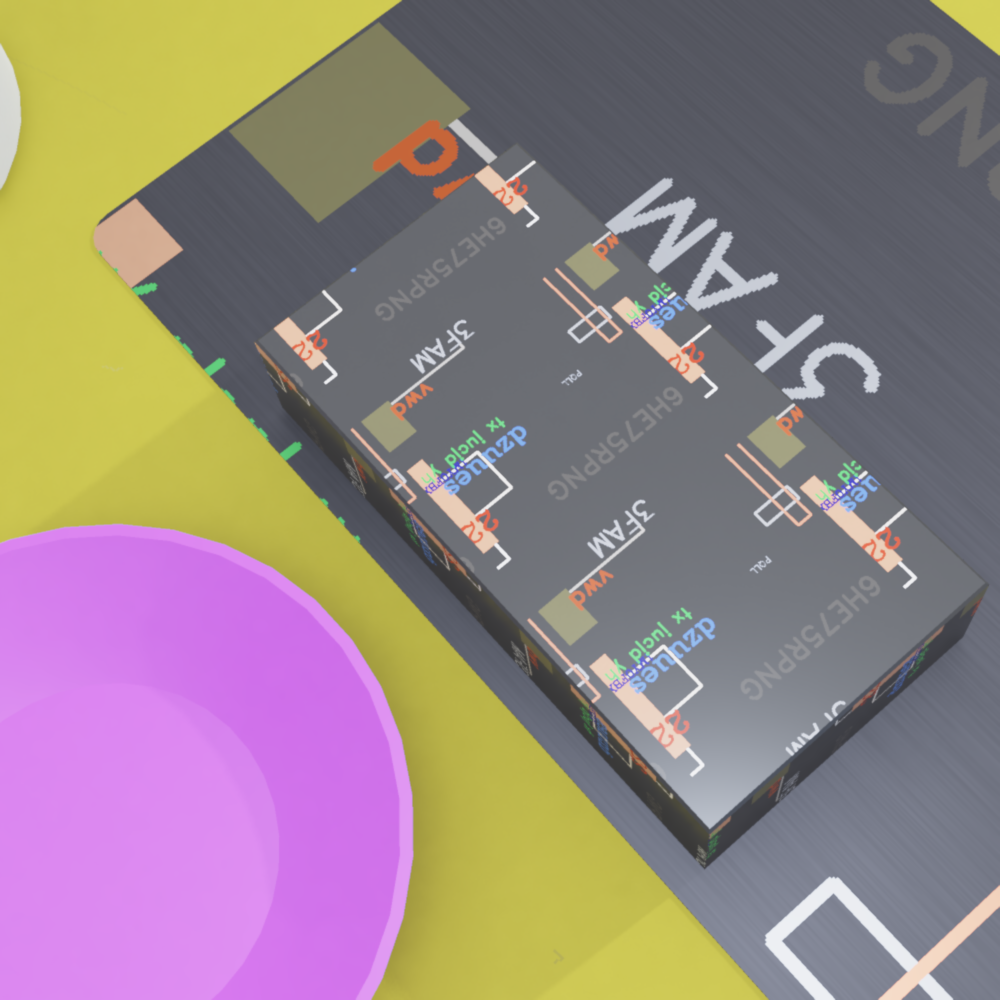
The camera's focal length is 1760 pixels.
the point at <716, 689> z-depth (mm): 397
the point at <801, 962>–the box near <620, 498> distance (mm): 116
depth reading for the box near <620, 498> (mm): 418
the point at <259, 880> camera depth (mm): 424
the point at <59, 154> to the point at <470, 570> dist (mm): 200
